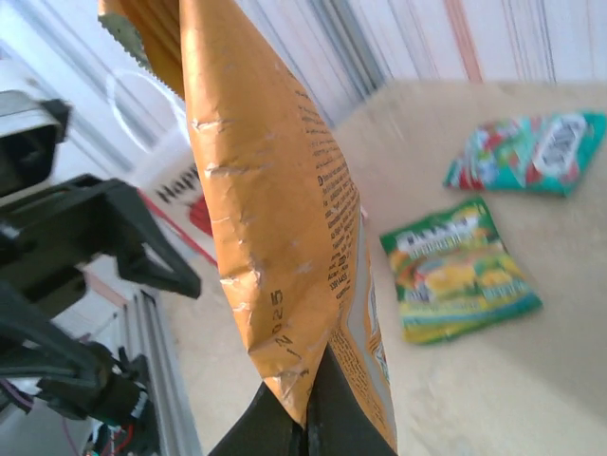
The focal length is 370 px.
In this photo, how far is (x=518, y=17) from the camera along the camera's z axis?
1.707ft

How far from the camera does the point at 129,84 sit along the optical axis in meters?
0.698

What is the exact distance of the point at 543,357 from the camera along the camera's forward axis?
0.319 meters

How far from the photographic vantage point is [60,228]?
7.98 inches

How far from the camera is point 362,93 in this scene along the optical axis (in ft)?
2.994

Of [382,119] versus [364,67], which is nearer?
[382,119]

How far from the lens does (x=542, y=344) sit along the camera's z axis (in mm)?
327

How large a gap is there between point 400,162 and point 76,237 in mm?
515

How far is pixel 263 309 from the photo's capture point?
0.232 ft

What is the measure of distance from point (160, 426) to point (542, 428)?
1.530 feet

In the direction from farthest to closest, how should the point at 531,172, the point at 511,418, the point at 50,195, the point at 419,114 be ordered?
1. the point at 419,114
2. the point at 531,172
3. the point at 511,418
4. the point at 50,195

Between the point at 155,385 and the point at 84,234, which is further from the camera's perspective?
the point at 155,385

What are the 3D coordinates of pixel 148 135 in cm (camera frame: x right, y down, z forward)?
(-30.5, -18.0, 74.3)

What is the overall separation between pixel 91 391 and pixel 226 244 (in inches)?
21.56

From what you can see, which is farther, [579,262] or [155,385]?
[155,385]

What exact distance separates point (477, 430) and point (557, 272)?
0.558 ft

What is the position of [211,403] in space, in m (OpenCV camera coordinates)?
(-0.121, 0.237, 0.496)

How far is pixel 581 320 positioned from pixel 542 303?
0.033 metres

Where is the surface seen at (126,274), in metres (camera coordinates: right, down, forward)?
(-0.111, 0.031, 0.237)

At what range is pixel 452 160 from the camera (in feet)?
1.820

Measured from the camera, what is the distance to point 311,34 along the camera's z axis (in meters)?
0.816

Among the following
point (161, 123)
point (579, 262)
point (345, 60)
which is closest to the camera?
point (579, 262)

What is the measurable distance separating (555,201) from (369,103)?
0.510 metres
